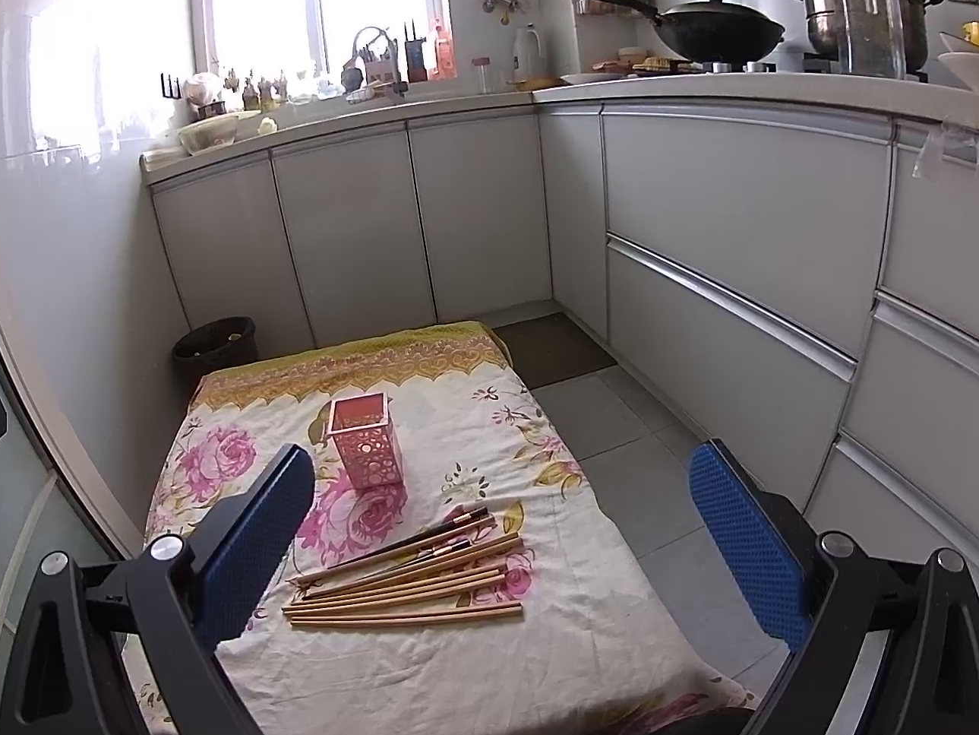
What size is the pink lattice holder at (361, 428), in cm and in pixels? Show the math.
Actual size ≈ 12.2 cm
Edges: (352, 396), (374, 487)
Apparent size = sqrt((374 - 352)^2 + (487 - 396)^2) = 94 px
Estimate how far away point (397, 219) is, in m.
1.345
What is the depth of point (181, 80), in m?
1.291
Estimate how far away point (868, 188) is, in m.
0.430
